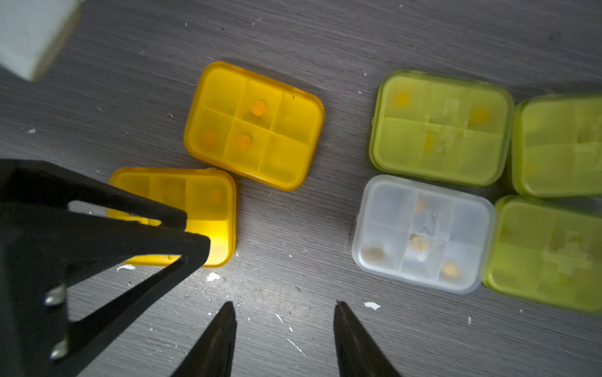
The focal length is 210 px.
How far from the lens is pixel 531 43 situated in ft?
0.573

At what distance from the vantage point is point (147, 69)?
17.3 cm

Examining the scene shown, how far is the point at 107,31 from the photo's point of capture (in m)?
0.171

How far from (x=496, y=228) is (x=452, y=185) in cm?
3.8

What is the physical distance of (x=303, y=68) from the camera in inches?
6.84

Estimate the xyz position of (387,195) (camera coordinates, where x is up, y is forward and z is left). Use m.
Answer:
(-0.005, 0.160, -0.063)

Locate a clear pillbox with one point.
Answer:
(423,232)

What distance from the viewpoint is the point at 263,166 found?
15.5 cm

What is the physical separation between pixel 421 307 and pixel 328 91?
0.597 feet

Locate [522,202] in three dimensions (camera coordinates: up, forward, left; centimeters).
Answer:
(-0.9, 15.6, -15.5)

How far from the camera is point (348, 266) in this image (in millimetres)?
178

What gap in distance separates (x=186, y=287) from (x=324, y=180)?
14.5 centimetres

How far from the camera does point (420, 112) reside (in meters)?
0.154

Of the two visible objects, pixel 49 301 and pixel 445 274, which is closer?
pixel 49 301

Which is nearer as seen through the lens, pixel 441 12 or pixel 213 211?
pixel 213 211

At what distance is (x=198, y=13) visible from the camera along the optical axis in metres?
0.172

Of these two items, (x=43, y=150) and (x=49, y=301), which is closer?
(x=49, y=301)

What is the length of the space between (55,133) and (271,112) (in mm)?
190
